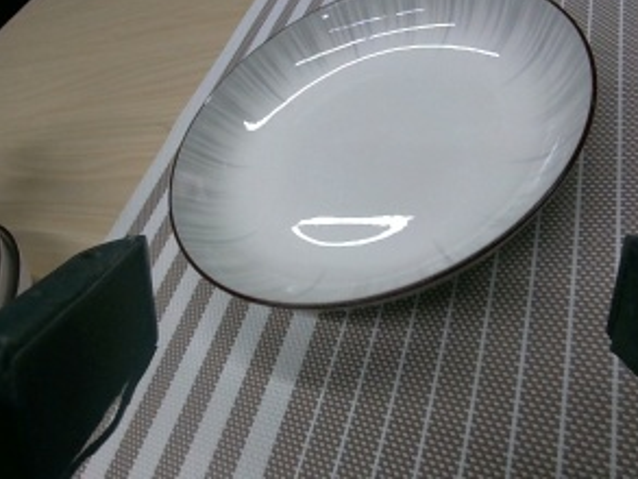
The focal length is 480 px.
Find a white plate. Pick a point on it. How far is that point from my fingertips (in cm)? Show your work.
Where the fingertips would meet: at (376, 245), depth ≈ 11.2 cm
White plate: at (382, 142), depth ≈ 22.8 cm
Ahead = object depth − fingertip depth = 22.8 − 11.2 = 11.6 cm
Right of the fingertips ≈ 1.2 cm
Down from the fingertips ≈ -4.2 cm
Distance = √(ahead² + right² + down²) = √(11.6² + 1.2² + (-4.2)²) = 12.4 cm
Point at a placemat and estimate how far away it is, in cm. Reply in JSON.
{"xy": [460, 382], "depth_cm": 15.3}
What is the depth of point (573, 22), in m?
0.178
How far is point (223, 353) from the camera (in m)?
0.194
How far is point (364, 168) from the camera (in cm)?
22.3
